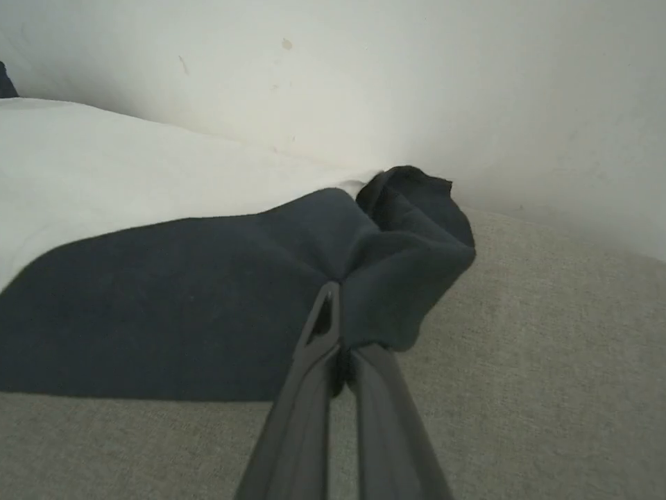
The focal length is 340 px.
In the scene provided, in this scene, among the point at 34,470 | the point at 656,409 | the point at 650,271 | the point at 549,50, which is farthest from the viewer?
the point at 650,271

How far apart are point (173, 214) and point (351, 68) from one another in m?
0.201

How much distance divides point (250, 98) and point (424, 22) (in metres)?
0.203

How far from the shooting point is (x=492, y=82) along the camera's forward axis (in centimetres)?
27.7

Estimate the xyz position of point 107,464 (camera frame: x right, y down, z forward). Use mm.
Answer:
(-114, 109, 173)

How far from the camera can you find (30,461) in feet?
0.561

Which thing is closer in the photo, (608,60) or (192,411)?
(192,411)

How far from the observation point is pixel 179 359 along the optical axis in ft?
0.668

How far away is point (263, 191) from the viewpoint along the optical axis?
0.999ft

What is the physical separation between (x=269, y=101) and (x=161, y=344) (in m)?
0.276

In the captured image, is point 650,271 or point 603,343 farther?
point 650,271

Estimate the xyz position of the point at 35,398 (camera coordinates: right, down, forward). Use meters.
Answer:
(-0.164, 0.082, 0.187)

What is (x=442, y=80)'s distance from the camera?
0.290 meters

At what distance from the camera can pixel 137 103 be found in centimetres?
44.8

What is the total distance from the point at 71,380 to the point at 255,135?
321mm

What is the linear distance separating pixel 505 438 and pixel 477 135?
26.0 cm

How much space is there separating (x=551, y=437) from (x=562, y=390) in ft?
0.101

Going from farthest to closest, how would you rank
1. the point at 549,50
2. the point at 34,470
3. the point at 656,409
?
the point at 549,50, the point at 656,409, the point at 34,470

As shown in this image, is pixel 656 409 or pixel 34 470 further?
pixel 656 409

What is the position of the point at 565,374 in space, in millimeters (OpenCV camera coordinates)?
(149, 80, 212)

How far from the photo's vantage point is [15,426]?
0.179m

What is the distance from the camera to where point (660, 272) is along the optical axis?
0.916 ft

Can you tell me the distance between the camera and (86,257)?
9.39 inches
